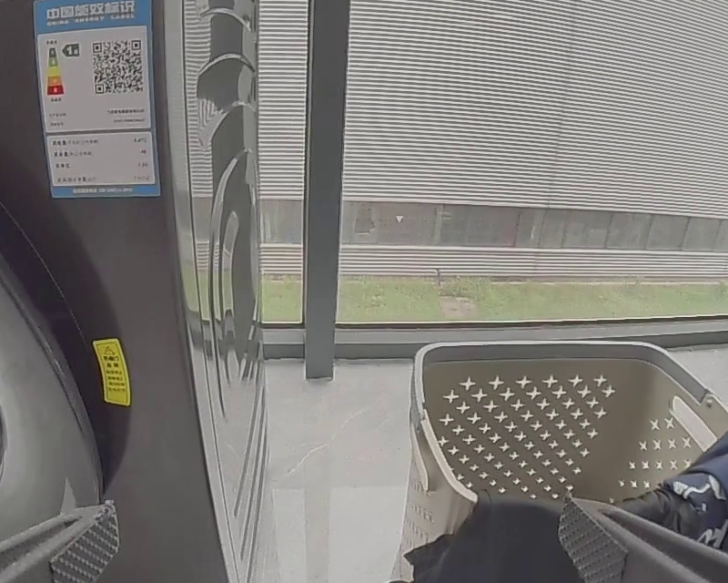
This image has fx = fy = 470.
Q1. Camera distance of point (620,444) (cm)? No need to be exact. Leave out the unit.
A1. 66

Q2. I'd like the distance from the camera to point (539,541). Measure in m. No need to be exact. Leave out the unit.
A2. 0.37

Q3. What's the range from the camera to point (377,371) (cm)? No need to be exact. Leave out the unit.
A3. 113

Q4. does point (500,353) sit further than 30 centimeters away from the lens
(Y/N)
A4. Y

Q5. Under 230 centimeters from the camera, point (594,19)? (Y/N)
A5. Y

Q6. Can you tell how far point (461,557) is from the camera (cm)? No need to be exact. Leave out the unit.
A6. 37

